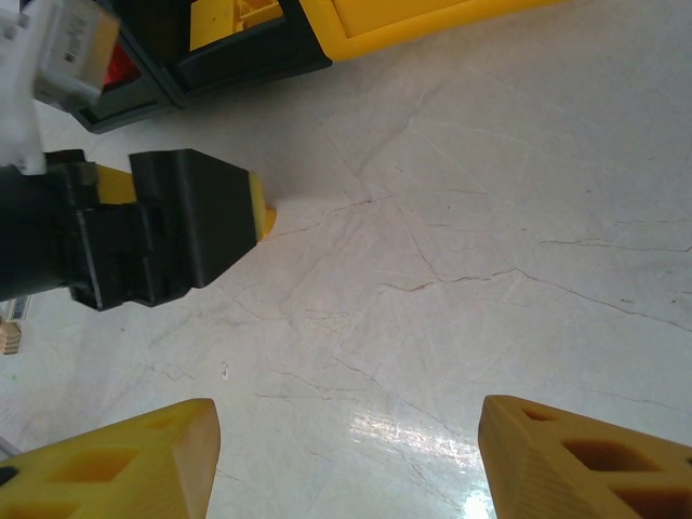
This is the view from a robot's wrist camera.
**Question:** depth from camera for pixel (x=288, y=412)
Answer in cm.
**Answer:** 26.1 centimeters

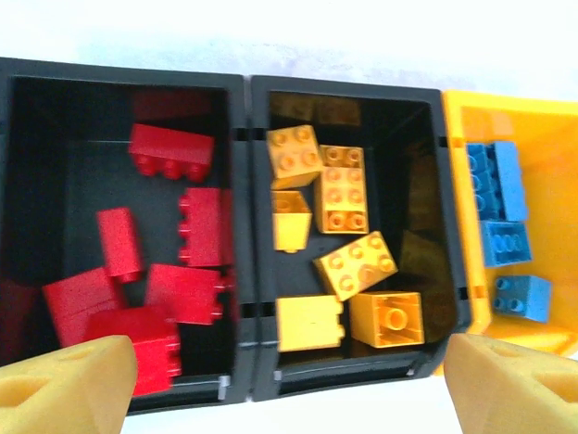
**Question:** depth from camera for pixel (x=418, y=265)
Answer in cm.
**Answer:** 23.7 centimeters

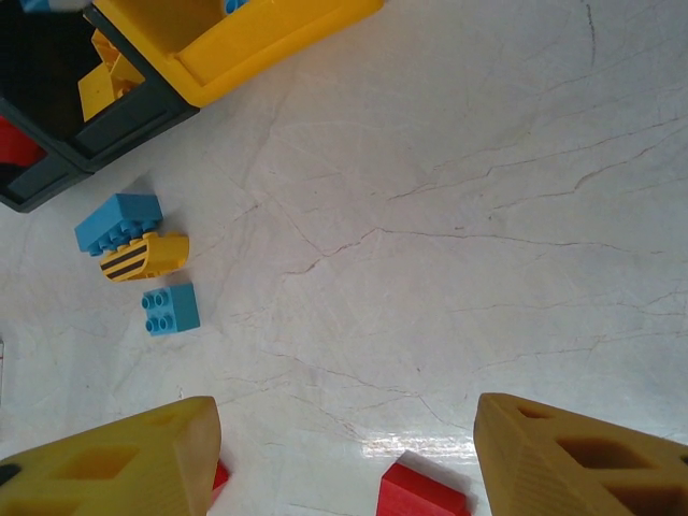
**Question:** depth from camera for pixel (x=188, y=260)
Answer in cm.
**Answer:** 29.6 centimeters

